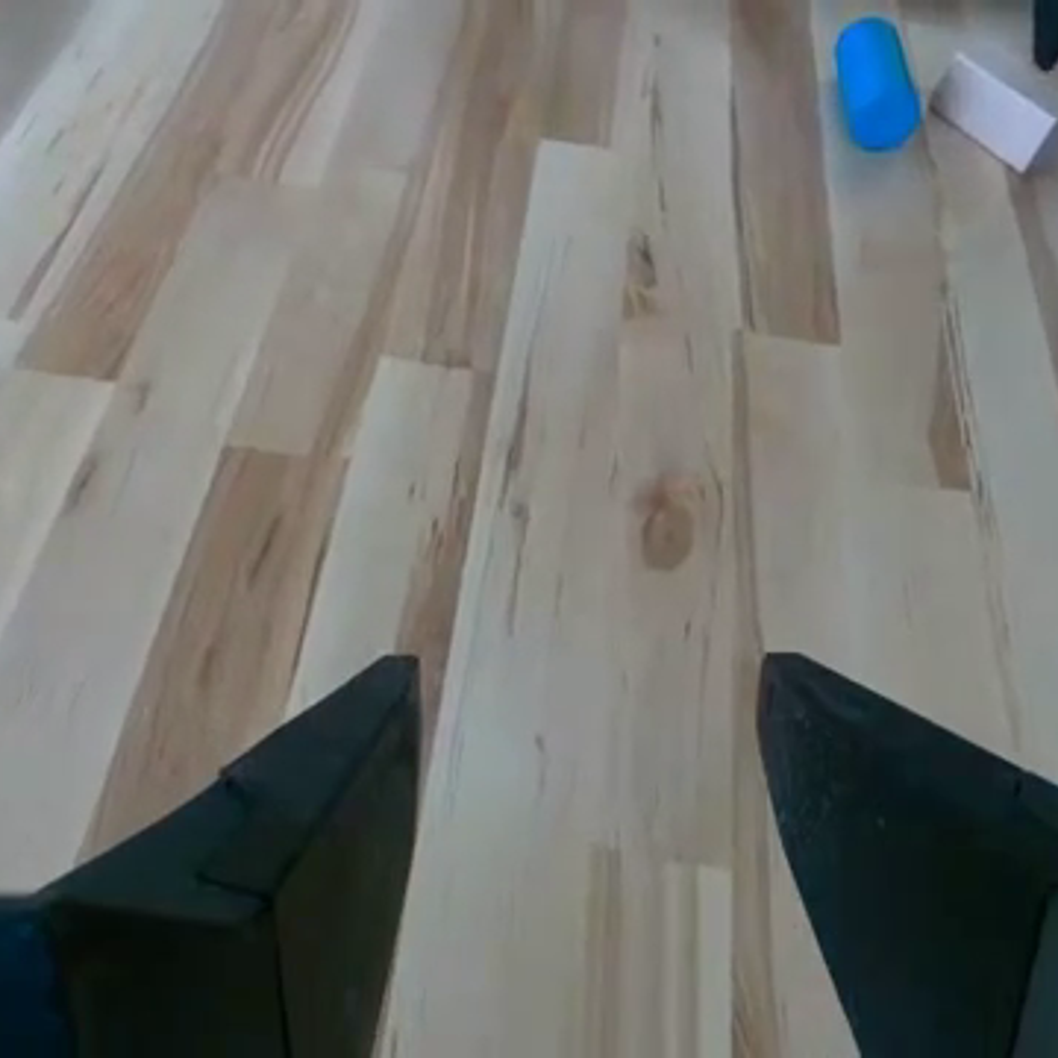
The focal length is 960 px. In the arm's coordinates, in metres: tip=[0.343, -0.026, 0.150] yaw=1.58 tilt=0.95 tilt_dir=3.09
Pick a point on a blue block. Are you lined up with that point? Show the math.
Blue block: pixel (871, 60)
Where the gripper would land if it went straight down: (500, 965)
Gap right in the image ~ 0.167 m
Gap up in the image ~ 0.388 m
Image right, in the arm's axes = (cos(yaw), sin(yaw)) = (cos(1.58), sin(1.58)) = (-0.009, 1.000)
Image up, in the arm's axes = (-sin(yaw), cos(yaw)) = (-1.000, -0.009)
Move = gap right * image right + gap up * image up = 0.167 * (-0.009, 1.000) + 0.388 * (-1.000, -0.009) = (-0.390, 0.164) m
Goal = tip + move = (0.343, -0.026) + (-0.390, 0.164) = (-0.047, 0.138) m
Length of the move = sqrt((-0.390)**2 + 0.164**2) = 0.423 m
Lined up (within 0.02 m)? 0.423 >= 0.02, so no
